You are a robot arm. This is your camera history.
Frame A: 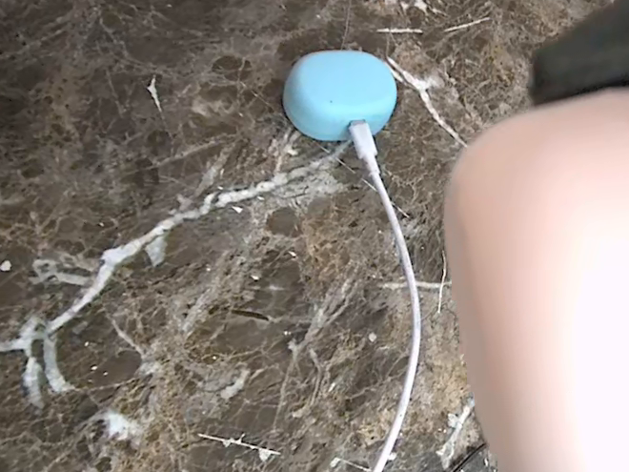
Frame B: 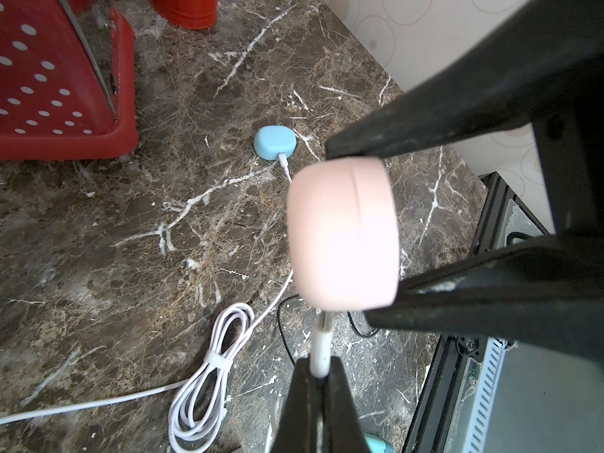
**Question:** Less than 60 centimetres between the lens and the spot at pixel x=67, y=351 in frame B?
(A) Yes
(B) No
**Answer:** A

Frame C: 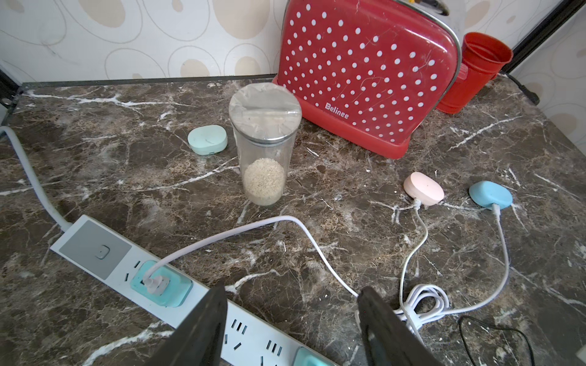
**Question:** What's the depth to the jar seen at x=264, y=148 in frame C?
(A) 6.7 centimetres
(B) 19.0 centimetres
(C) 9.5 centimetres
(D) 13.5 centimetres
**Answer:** B

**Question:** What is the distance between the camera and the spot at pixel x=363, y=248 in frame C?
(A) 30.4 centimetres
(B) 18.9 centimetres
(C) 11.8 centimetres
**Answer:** A

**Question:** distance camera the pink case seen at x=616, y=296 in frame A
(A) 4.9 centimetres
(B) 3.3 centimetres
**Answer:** A

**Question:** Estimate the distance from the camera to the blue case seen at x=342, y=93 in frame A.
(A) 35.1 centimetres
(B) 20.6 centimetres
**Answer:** A

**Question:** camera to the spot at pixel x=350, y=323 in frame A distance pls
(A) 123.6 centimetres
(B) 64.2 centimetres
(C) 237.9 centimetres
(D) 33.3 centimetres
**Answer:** D

